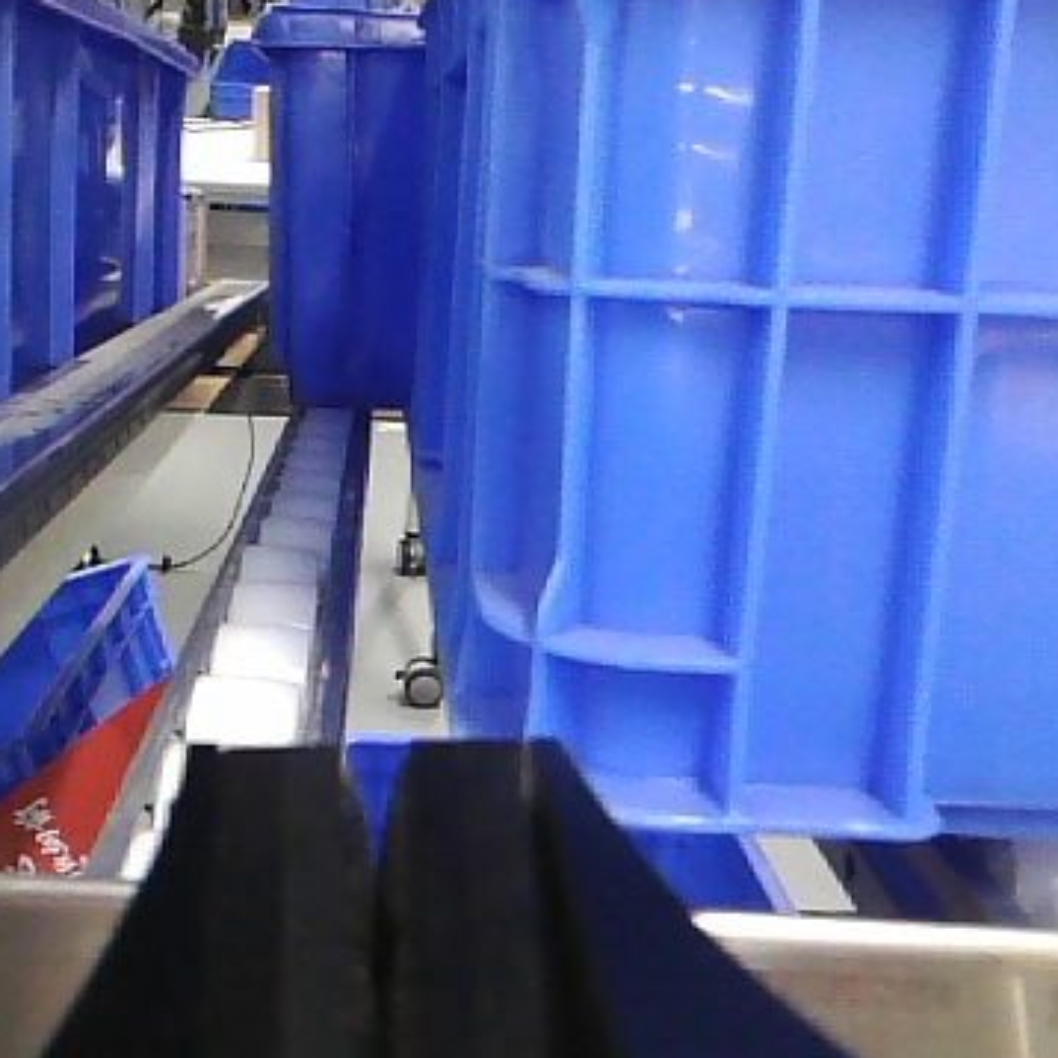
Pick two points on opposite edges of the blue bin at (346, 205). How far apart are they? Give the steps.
Actual size ≈ 17.6 cm
Endpoints: (338, 14), (355, 406)
Apparent size = √((355 - 338)² + (406 - 14)²) = 392 px
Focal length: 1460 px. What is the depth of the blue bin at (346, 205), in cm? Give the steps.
Distance from the camera = focal length · actual size / apparent size = 1460 · 17.6 / 392 = 65.6 cm
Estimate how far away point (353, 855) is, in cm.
9.3
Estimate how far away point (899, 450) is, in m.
0.23
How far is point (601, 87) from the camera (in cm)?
21.6
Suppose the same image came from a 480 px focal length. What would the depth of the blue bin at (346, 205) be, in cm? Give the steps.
Distance from the camera = focal length · actual size / apparent size = 480 · 17.6 / 392 = 21.6 cm
